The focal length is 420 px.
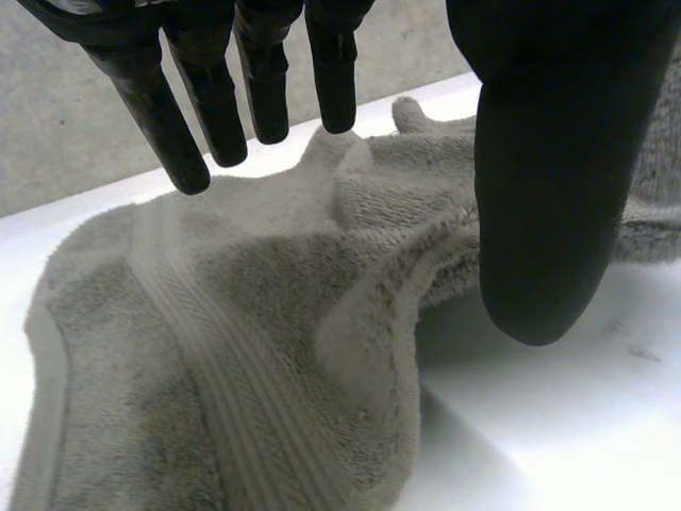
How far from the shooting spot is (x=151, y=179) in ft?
2.089

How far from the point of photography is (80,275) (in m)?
0.249

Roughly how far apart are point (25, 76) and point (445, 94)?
2.169 feet

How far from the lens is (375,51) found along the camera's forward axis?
2.618 ft

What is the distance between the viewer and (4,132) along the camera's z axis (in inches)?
22.16

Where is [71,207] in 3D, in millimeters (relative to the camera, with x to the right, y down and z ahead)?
(-379, -73, 581)

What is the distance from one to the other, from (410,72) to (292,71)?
263mm

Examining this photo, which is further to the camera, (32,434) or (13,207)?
(13,207)

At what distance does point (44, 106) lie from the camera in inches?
22.62

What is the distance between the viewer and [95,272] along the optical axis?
0.817 feet

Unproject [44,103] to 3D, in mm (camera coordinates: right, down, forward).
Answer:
(-412, -215, 574)

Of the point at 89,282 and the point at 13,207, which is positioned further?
the point at 13,207

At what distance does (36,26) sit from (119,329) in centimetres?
55.1

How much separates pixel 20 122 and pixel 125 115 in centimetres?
13.1

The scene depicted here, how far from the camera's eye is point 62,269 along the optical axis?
26.3cm

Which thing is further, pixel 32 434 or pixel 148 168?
pixel 148 168

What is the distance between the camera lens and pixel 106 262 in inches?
10.10

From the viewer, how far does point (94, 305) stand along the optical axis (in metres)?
0.234

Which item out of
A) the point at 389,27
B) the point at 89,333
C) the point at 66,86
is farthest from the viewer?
the point at 389,27

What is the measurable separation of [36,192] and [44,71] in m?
0.167

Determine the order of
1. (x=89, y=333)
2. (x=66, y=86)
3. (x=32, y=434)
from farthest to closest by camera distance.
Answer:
(x=66, y=86) → (x=89, y=333) → (x=32, y=434)

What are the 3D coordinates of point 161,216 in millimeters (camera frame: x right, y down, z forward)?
(-141, -33, 325)

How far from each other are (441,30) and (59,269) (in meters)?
0.852
